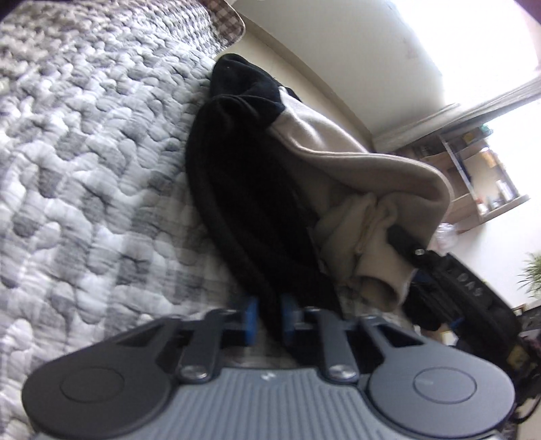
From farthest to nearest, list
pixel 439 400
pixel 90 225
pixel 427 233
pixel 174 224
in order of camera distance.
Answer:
pixel 427 233
pixel 174 224
pixel 90 225
pixel 439 400

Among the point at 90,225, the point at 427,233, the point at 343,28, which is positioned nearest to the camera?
the point at 90,225

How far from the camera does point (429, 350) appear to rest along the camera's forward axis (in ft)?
0.205

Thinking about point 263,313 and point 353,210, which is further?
point 353,210

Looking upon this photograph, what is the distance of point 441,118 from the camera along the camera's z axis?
1.734 m

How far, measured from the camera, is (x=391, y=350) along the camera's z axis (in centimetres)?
6.6

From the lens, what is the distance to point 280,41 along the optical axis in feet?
5.314

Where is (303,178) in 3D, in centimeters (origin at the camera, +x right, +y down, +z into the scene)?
(2.9, -4.9, 20.4)

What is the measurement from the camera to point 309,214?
21.6cm

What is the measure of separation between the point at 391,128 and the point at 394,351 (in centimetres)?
264.8

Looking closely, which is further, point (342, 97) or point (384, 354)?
point (342, 97)

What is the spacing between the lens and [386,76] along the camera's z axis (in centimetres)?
172.1

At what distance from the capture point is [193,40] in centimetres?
34.6

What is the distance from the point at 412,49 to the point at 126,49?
2.364 metres

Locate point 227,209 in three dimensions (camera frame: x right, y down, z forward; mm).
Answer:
(-27, -20, 168)

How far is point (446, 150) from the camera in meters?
1.897

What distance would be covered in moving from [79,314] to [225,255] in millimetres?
97

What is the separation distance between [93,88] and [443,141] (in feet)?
8.864

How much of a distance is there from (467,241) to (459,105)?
1260 mm

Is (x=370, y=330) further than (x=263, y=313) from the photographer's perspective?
No

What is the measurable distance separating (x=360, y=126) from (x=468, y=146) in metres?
1.202

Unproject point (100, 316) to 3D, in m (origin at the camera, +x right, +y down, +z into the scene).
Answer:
(-0.082, 0.038, 0.100)

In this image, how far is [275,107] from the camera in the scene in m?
0.170
